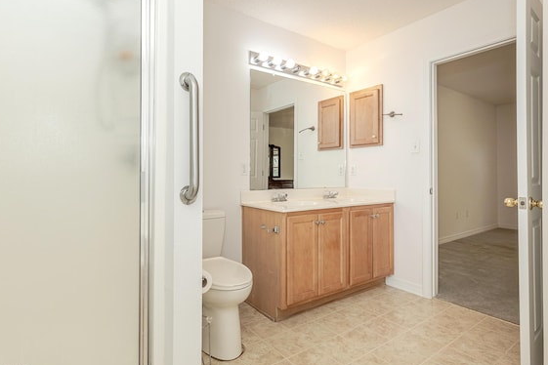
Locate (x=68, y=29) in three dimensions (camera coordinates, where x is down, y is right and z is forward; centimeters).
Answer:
(-54, -73, 98)

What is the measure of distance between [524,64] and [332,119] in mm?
1756

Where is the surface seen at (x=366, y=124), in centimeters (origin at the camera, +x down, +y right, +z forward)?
(-60, 94, 301)

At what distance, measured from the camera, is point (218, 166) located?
231cm

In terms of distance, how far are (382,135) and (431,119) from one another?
0.45 metres

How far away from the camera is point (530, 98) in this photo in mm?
1481

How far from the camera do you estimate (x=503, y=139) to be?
582 centimetres

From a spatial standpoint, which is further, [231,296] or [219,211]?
[219,211]

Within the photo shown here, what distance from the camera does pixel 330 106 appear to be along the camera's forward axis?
3095 millimetres

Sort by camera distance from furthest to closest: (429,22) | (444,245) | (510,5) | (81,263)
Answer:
(444,245), (429,22), (510,5), (81,263)

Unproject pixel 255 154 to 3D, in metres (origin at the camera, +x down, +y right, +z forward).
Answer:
(-0.25, -0.17, 2.55)

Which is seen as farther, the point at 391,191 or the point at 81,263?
the point at 391,191

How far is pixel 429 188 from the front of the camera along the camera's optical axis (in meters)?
2.57

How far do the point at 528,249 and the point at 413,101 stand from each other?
1613mm

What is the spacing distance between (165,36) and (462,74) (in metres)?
4.25

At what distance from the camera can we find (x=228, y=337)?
1.65 metres

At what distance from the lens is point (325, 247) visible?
2272 millimetres

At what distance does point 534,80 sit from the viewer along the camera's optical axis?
1555mm

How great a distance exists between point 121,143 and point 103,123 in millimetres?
95

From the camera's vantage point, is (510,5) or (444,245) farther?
(444,245)

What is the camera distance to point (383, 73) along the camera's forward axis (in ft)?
9.57

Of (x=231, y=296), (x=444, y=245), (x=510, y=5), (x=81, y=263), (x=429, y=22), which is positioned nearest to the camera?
(x=81, y=263)

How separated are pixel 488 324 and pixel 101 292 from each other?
2.46 metres
